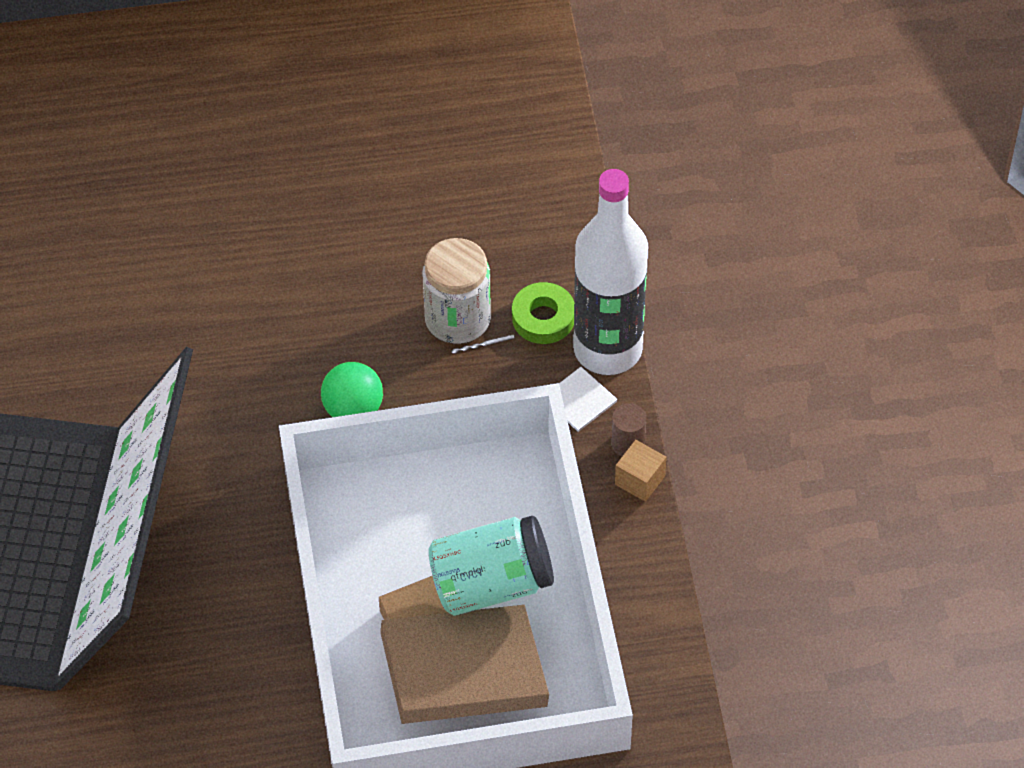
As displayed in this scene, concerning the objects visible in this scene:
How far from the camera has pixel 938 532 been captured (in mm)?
4228

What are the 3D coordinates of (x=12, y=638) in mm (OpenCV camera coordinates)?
(-515, 263, 3129)

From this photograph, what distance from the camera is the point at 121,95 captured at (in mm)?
3538

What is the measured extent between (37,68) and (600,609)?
100.7 cm

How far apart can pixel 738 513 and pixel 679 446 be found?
0.136 m

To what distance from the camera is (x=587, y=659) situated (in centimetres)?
312.3

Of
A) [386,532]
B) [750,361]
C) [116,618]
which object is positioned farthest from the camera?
[750,361]

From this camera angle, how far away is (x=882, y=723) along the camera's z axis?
13.339 ft

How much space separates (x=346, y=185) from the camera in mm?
3464

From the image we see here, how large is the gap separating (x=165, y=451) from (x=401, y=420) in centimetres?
27.9

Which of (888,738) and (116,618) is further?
(888,738)

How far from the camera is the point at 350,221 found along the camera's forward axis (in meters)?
3.436

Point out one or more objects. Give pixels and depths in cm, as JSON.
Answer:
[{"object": "ball", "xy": [351, 390], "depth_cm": 323.5}]

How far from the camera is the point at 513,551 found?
9.967 feet

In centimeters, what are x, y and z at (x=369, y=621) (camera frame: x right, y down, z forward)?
(-14.8, 24.7, 314.9)

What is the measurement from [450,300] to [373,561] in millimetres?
298

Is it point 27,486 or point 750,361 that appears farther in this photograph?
point 750,361

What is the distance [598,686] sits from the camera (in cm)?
310.6
